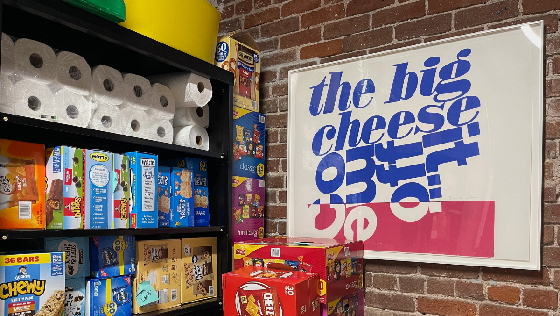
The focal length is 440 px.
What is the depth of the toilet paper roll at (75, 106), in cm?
152.5
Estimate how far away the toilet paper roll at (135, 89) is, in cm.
179.1
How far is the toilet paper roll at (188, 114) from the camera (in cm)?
201.8
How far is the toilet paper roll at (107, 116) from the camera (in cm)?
165.8
